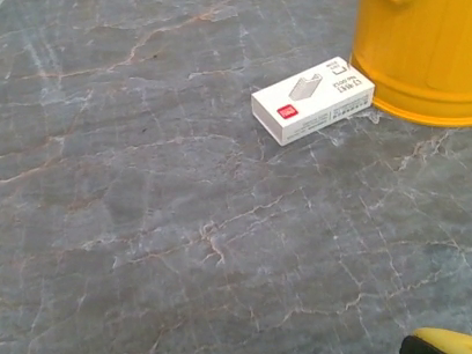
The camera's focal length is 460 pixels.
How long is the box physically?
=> I'd say 2.2 inches.
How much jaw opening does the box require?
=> 1.2 inches or so.
